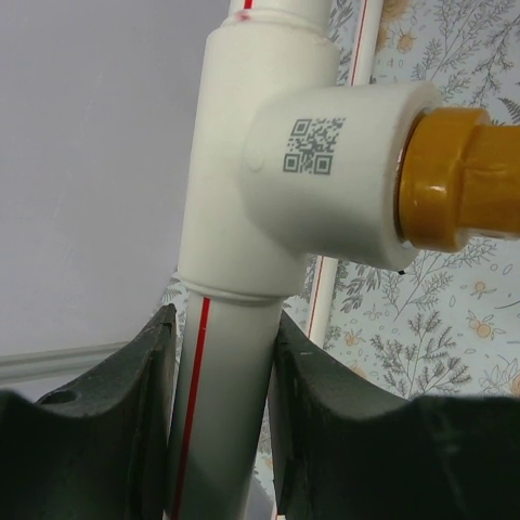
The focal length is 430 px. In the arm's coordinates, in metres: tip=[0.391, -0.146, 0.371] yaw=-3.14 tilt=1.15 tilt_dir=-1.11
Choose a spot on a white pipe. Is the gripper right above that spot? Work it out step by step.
White pipe: at (213, 424)
Going straight down, the gripper lands at: (490, 304)
Gap right in the picture: about 0.024 m, after correcting for the viewing angle (in raw pixels, the point is left of the landing spot)
Gap up in the picture: about -0.026 m
Picture right, in the arm's axes = (cos(yaw), sin(yaw)) = (cos(-3.14), sin(-3.14)) = (-1.000, -0.002)
Picture up, in the arm's axes = (-sin(yaw), cos(yaw)) = (0.002, -1.000)
Move = gap right * picture right + gap up * picture up = 0.024 * (-1.000, -0.002) + (-0.026) * (0.002, -1.000) = (-0.024, 0.026) m
Goal = tip + move = (0.391, -0.146) + (-0.024, 0.026) = (0.367, -0.120) m
Length of the move = sqrt((-0.024)^2 + 0.026^2) = 0.035 m
Lined up (within 0.02 m)? 0.035 >= 0.02, so no
